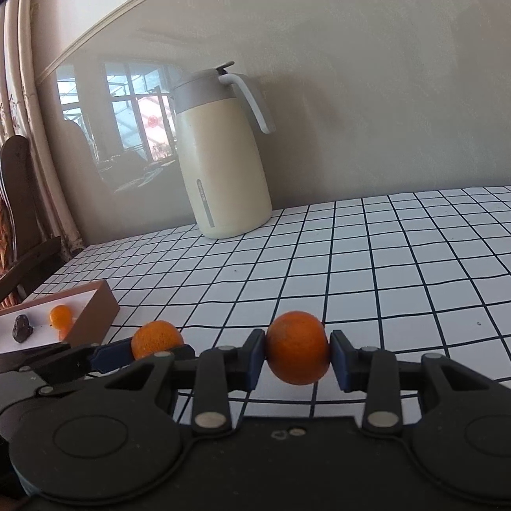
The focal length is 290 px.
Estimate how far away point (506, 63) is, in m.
0.340
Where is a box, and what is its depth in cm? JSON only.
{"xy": [92, 302], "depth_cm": 27.0}
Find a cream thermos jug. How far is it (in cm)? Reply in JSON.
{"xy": [216, 147], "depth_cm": 39.6}
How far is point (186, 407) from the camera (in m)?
0.182
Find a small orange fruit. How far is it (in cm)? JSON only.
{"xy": [297, 346], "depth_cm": 12.5}
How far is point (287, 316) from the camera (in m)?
0.140
